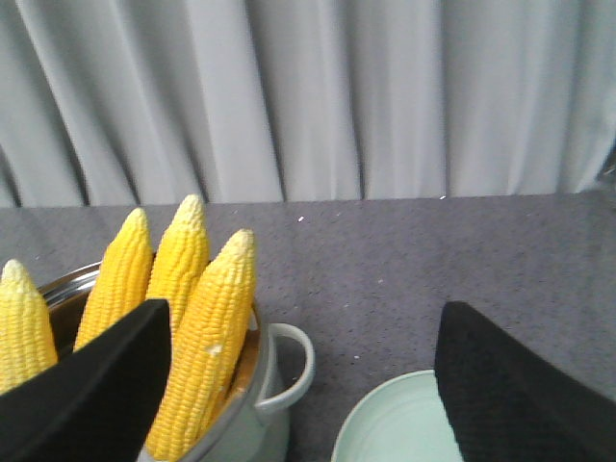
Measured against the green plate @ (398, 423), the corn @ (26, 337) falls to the left in the image.
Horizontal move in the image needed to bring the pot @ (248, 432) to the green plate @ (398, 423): right.
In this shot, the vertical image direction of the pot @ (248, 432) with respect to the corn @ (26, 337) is down.
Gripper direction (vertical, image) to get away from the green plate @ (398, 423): up.
